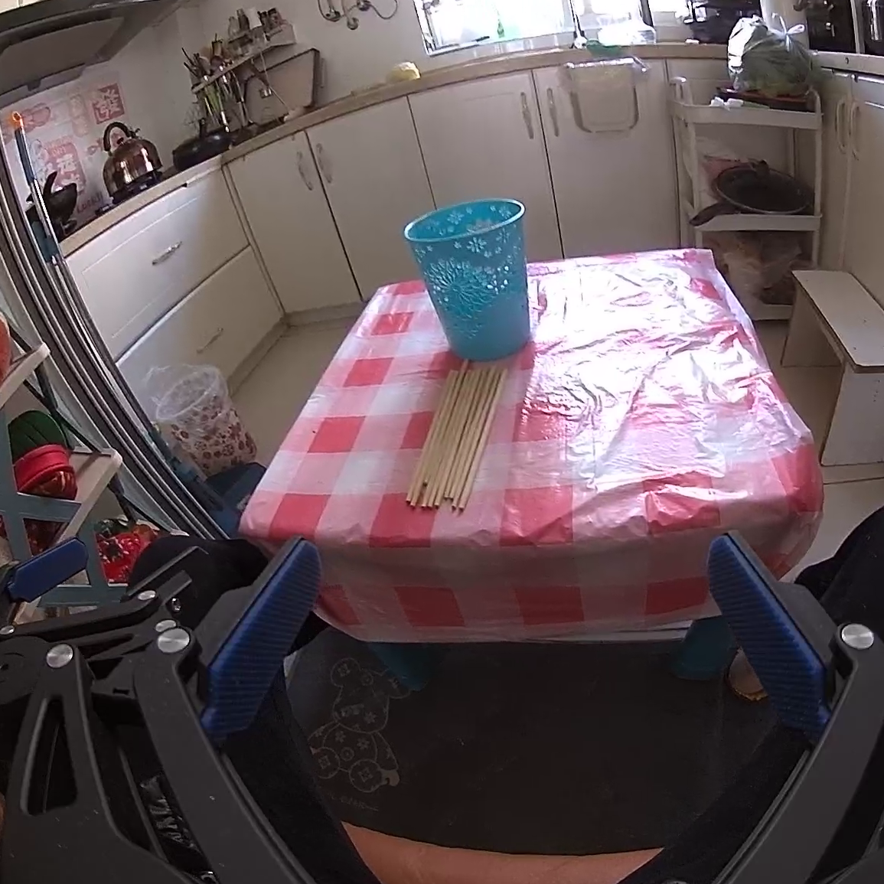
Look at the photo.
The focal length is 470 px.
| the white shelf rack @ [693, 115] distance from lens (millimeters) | 855 |
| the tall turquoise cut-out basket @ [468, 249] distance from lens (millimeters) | 445 |
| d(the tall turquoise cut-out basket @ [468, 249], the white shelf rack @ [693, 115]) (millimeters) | 793 |
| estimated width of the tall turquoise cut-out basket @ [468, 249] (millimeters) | 109 |
